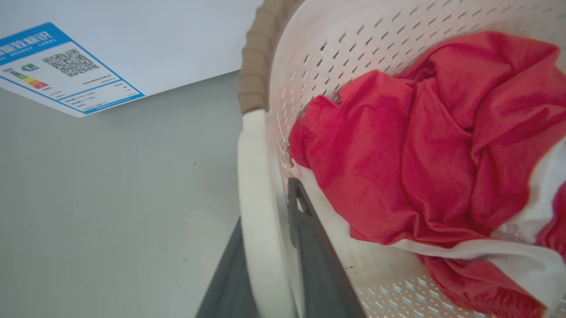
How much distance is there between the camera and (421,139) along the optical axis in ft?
0.603

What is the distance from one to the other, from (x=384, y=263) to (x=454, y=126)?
13.0 centimetres

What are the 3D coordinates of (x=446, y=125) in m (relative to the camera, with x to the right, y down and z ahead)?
(0.140, -0.036, 0.180)

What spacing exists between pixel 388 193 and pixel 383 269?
66mm

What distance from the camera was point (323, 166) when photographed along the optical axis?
0.192 metres

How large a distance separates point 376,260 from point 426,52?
0.617ft

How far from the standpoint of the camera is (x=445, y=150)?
18.2 centimetres

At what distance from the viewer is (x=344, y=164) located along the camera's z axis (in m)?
0.190

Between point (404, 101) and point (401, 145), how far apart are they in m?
0.039

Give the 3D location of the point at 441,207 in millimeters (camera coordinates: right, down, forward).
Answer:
(137, 34, 181)

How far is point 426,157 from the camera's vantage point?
0.601ft

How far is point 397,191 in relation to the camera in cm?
18.9

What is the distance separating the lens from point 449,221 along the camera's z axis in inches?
7.01

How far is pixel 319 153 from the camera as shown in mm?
189

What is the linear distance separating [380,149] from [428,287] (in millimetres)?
121

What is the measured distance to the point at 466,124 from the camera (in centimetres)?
17.6

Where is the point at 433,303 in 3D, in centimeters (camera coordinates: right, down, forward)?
(11.9, 10.7, 16.3)

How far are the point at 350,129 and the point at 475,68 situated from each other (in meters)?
0.108
